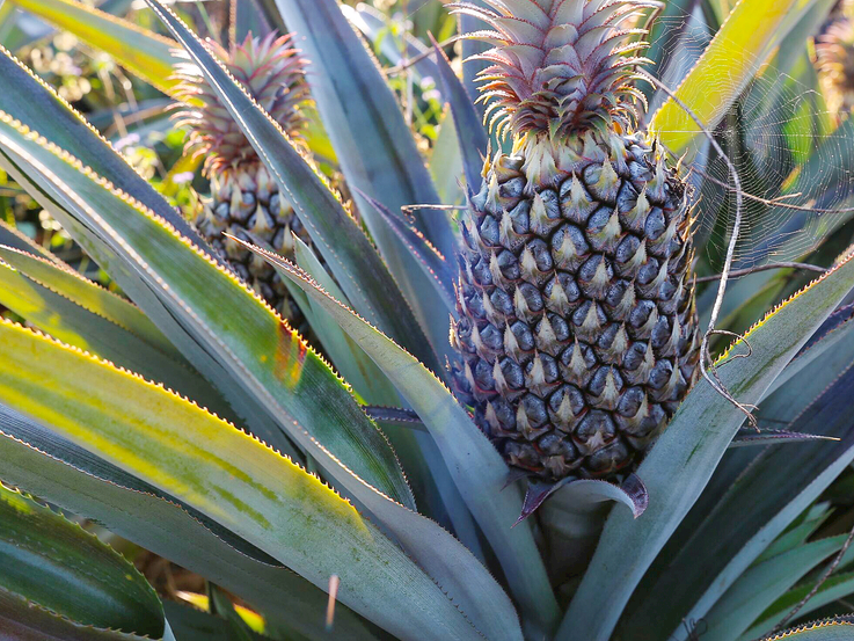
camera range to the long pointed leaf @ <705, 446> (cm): 44.5
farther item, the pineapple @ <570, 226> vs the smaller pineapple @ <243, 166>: smaller pineapple
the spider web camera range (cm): 52.4
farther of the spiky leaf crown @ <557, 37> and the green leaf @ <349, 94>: green leaf
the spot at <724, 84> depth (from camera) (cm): 52.1
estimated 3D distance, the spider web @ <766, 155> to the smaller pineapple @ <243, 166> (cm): 34.5
